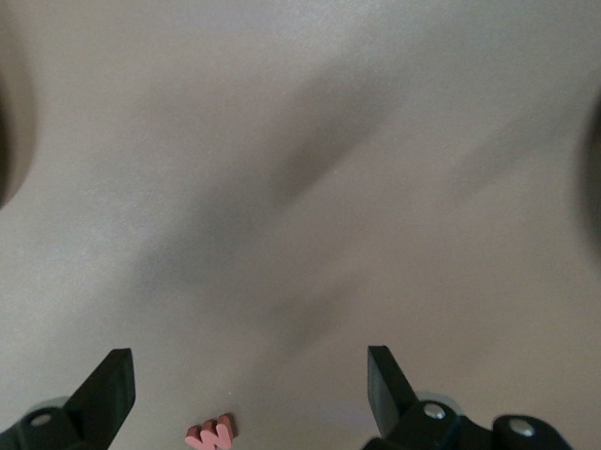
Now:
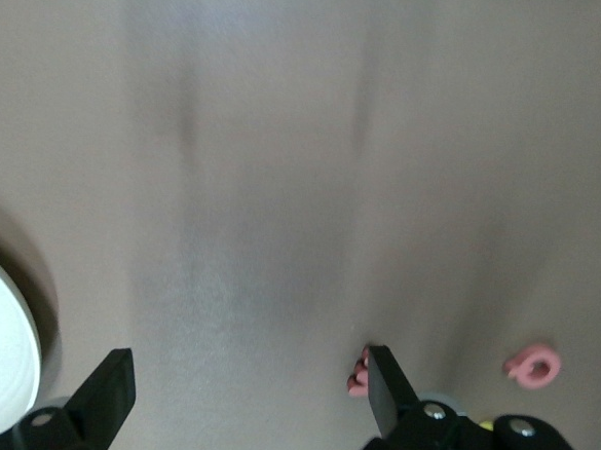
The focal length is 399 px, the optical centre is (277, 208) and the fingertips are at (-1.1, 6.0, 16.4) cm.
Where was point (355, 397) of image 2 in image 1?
[188, 444]
